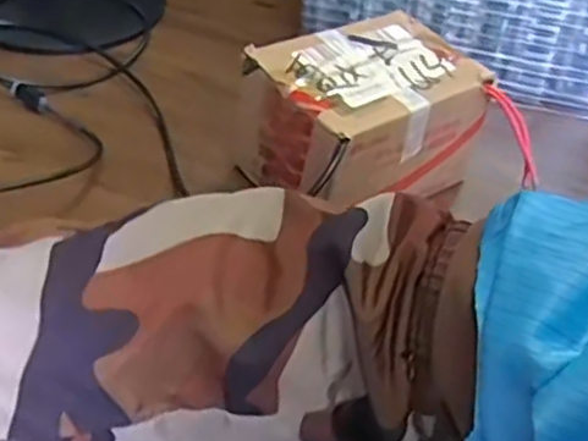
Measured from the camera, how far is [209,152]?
22.55 inches

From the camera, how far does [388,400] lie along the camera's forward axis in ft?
1.07

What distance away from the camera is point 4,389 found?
0.30m

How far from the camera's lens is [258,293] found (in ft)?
1.05

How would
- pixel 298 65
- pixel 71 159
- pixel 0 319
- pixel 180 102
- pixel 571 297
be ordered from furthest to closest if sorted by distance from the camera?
1. pixel 180 102
2. pixel 71 159
3. pixel 298 65
4. pixel 0 319
5. pixel 571 297

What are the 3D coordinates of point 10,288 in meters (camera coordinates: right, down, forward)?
(-0.109, 0.026, 0.307)

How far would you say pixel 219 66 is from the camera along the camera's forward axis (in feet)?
2.21

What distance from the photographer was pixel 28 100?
0.59 metres

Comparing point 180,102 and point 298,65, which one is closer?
point 298,65

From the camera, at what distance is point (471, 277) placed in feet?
1.00

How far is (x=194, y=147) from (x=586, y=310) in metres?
0.37

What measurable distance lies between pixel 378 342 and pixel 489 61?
0.41 metres

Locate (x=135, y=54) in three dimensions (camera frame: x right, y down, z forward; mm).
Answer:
(-135, -141, 669)

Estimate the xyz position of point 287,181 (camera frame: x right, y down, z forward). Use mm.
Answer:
(-4, -26, 518)

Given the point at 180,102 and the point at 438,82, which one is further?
the point at 180,102

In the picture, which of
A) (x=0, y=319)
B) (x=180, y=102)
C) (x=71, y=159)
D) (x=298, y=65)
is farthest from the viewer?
(x=180, y=102)

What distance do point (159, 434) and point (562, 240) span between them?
0.18 m

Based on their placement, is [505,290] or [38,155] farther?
[38,155]

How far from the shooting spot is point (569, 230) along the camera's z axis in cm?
27.4

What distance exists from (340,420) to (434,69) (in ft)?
0.89

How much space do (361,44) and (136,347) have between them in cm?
30.3

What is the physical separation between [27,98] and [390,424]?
0.40 metres

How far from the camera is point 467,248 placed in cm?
32.5
